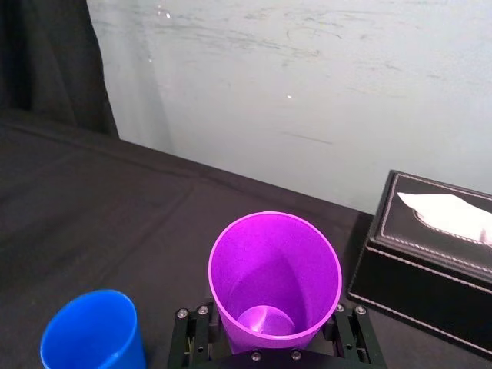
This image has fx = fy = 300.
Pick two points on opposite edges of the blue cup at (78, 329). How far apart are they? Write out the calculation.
Physical span ≈ 6.6 cm
Endpoints: (45, 329), (138, 329)
Apparent span = 138 − 45 = 93 px
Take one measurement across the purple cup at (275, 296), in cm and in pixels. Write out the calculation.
Physical span ≈ 6.5 cm
Endpoints: (269, 211), (280, 347)
Apparent span = √((280 − 269)² + (347 − 211)²) = 136 px
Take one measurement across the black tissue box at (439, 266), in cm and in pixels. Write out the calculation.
Physical span ≈ 14.9 cm
Endpoints: (418, 327), (466, 189)
Apparent span = √((466 − 418)² + (327 − 189)²) = 146 px
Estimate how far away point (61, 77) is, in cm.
78.2
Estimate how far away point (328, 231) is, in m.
0.406
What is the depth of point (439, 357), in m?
0.279
